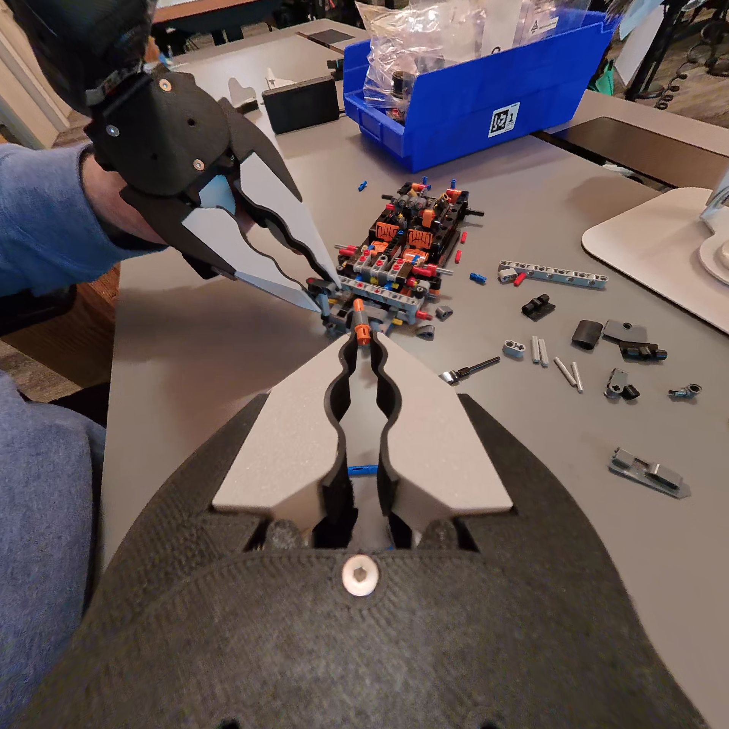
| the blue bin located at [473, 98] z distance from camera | 36.6 cm |
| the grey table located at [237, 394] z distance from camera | 24.5 cm |
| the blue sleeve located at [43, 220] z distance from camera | 23.1 cm |
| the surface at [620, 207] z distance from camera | 32.2 cm |
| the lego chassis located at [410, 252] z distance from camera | 28.0 cm |
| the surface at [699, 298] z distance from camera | 24.0 cm |
